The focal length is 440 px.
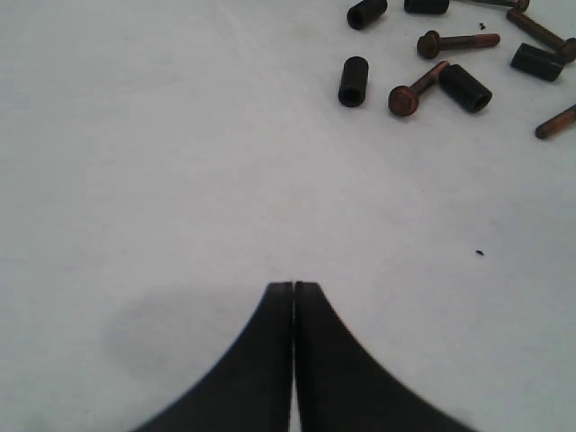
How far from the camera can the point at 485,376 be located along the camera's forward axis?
194 millimetres

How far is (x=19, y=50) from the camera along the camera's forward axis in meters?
0.295

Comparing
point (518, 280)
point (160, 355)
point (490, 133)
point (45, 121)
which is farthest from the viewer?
point (490, 133)

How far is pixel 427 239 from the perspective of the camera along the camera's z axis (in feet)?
0.772

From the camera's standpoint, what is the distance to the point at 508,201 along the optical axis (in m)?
0.257

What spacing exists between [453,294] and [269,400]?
0.173 meters

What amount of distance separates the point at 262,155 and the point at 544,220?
16.3cm

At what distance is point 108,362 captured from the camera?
18.3 cm

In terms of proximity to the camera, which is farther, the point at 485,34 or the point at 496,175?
the point at 485,34

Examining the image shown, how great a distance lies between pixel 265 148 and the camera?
26.4 centimetres

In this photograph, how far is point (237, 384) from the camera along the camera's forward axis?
2.79 inches

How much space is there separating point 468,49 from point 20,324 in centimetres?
34.2

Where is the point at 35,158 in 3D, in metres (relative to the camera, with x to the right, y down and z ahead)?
(-0.137, -0.020, 0.243)

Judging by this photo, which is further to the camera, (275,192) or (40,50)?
(40,50)

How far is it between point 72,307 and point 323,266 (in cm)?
11.5

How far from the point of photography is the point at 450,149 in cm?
27.8

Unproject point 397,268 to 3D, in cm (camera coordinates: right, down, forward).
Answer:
(5.4, 3.6, 22.3)

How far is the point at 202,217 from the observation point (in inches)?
9.07

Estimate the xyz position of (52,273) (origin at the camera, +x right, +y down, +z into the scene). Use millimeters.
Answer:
(-108, 35, 204)

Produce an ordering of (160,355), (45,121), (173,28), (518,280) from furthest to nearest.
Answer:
(173,28) → (45,121) → (518,280) → (160,355)

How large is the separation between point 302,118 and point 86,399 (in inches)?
7.47

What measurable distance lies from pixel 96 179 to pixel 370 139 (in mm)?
161

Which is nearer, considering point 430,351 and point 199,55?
point 430,351
